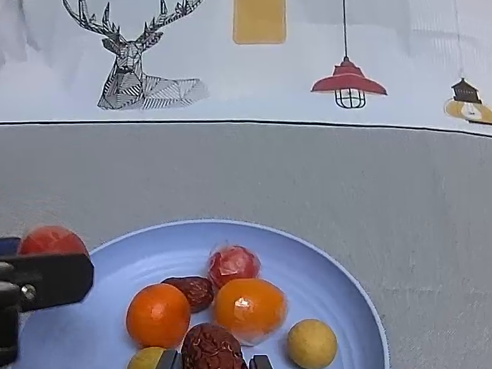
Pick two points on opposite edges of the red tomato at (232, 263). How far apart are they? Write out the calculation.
Actual span ≈ 2.9 cm
Edges: (208, 270), (256, 257)
Apparent span = sqrt((256 - 208)^2 + (270 - 257)^2) = 50 px
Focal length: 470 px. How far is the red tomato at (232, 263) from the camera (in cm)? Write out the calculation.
Depth = focal length * actual span / apparent span = 470 * 2.9 / 50 = 27.3 cm
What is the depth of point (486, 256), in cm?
29.8
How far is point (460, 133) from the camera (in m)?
0.414
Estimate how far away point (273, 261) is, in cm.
29.4
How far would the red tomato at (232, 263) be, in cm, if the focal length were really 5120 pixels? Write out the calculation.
Depth = focal length * actual span / apparent span = 5120 * 2.9 / 50 = 297.0 cm
